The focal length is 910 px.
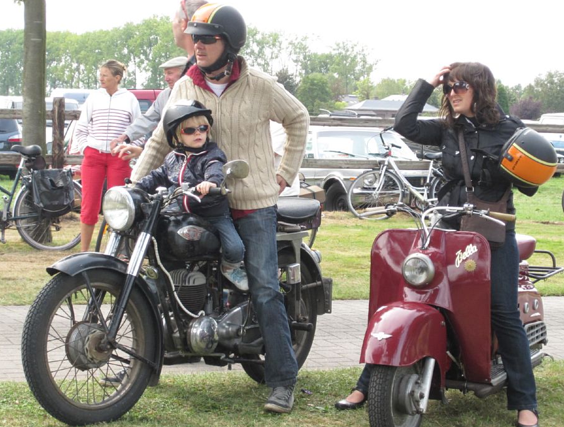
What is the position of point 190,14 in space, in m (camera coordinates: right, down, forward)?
(-0.56, -1.20, 5.47)

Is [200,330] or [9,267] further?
[9,267]

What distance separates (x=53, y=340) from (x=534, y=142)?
2411 millimetres

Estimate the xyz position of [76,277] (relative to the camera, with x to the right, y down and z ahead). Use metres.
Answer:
(-0.92, 0.29, 4.05)

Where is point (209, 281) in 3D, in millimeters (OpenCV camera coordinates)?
(-370, 346, 4626)

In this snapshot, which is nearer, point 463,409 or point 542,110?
point 463,409

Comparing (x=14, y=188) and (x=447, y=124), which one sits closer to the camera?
(x=447, y=124)

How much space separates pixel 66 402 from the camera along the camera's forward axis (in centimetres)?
405

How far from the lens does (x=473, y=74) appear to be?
451cm

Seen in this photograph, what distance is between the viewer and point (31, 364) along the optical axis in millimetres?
3891

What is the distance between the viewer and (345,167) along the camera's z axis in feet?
52.7

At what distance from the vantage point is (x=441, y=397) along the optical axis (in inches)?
173

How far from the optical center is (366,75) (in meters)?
61.0

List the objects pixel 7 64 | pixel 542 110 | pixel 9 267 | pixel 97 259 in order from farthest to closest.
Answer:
1. pixel 7 64
2. pixel 542 110
3. pixel 9 267
4. pixel 97 259

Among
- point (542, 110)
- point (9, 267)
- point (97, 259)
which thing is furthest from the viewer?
point (542, 110)

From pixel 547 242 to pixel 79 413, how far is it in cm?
975

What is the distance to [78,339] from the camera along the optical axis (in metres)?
4.10

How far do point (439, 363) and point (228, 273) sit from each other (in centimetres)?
114

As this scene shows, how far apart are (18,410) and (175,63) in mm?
3437

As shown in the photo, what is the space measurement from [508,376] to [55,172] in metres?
7.11

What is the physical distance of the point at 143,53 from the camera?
4678 centimetres

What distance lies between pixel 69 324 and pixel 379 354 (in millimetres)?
1444

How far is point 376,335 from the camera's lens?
4092 mm
